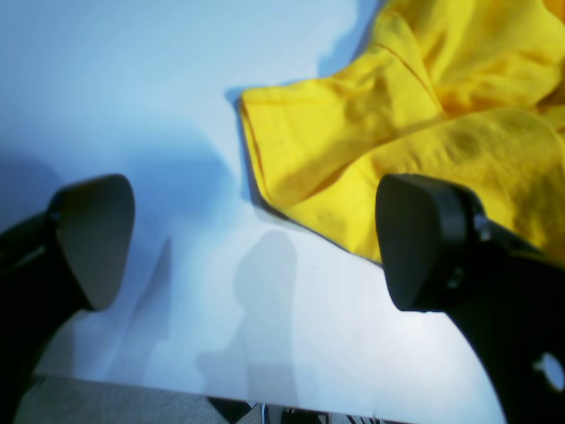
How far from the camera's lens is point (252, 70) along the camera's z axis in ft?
0.583

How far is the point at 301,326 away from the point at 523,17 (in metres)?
0.220

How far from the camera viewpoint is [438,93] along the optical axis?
0.633 ft

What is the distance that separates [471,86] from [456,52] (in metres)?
0.023

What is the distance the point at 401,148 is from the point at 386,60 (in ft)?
0.171

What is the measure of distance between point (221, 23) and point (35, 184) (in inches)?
5.14

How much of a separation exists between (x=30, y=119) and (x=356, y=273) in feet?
0.613

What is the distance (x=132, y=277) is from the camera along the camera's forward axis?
15.4 cm

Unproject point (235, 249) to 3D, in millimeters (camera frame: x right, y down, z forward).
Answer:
(-25, 20, 165)

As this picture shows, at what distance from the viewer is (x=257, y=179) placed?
16.5 centimetres

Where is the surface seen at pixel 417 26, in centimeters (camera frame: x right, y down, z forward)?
(7.8, -10.8, 19.2)

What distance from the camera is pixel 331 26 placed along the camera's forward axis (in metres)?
0.190

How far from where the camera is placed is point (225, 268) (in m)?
0.164

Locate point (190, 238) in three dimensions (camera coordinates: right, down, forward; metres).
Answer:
(-0.048, 0.014, 0.162)

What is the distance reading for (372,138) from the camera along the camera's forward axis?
0.586 feet

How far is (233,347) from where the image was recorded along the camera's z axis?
0.160 metres

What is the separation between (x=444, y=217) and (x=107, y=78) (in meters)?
0.173

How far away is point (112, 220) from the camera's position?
0.081 m
